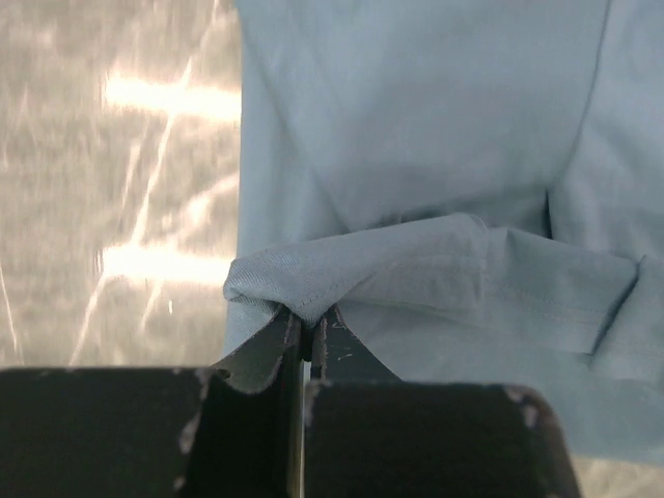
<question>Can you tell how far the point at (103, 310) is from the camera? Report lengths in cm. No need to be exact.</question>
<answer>around 23 cm</answer>
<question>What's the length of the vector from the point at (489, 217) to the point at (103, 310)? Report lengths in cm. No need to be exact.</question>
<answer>around 22 cm</answer>
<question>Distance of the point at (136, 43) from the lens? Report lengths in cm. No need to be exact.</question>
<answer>around 20 cm</answer>
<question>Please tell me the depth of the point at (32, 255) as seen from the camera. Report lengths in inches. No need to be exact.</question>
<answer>around 9 in</answer>
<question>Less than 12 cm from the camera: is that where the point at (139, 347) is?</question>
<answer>no</answer>
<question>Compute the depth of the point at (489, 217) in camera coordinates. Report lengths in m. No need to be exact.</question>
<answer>around 0.22 m</answer>
